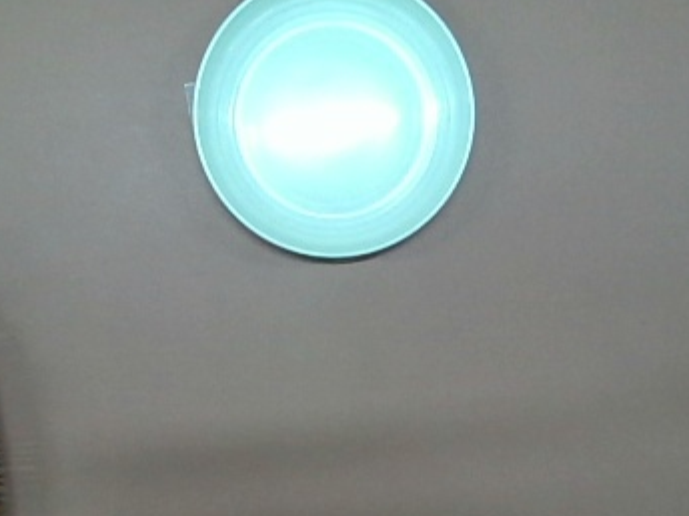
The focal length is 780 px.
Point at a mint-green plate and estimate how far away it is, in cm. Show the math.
Pixel: (335, 99)
Opposite edges: (193, 113), (473, 113)
Span in pixels = 473 − 193 = 280 px
Physical span ≈ 19.7 cm
Distance = focal length × physical span ÷ span in pixels = 780 × 19.7 ÷ 280 = 54.9 cm
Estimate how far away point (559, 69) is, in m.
0.562
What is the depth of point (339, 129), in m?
0.557
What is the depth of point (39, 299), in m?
0.578
